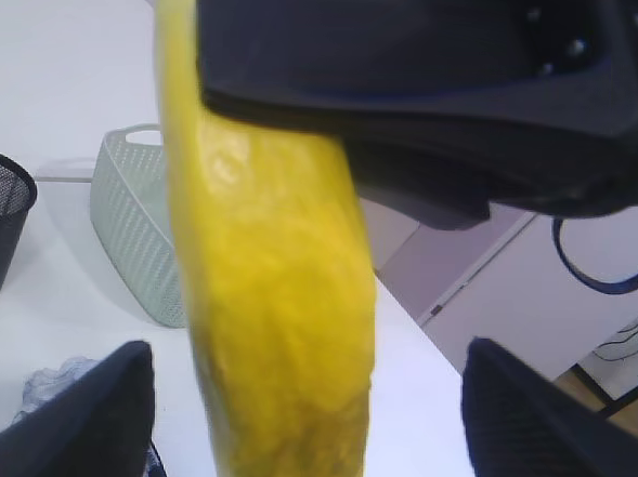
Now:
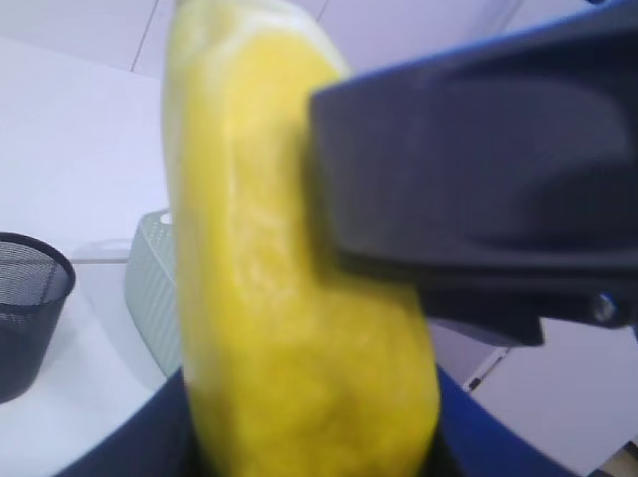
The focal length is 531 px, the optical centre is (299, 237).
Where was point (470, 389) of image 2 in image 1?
[432, 316]
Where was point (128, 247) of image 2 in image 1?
[92, 166]
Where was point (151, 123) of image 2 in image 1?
[116, 38]
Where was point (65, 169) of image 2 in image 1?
[25, 83]
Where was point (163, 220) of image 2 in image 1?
[128, 139]
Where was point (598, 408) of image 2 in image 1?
[549, 333]
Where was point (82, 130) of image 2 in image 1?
[42, 42]
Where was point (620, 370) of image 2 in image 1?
[572, 299]
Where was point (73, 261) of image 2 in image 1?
[36, 177]
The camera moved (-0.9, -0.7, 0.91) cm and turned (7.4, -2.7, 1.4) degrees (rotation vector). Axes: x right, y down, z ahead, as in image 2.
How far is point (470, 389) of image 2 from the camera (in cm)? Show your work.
In image 1: (432, 316)
Lens distortion: small
Corrected for the turn = (432, 316) rotated by (-7.4, 2.7, -1.4) degrees = (466, 386)
Shift in x = 466 - 470 = -4 px, too small to triangulate
Depth: about 182.3 cm
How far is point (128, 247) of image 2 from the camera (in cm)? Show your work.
In image 1: (92, 166)
Lens distortion: small
Corrected for the turn = (92, 166) rotated by (-7.4, 2.7, -1.4) degrees = (121, 240)
Shift in x = 121 - 128 = -7 px, too small to triangulate
Depth: about 63.0 cm
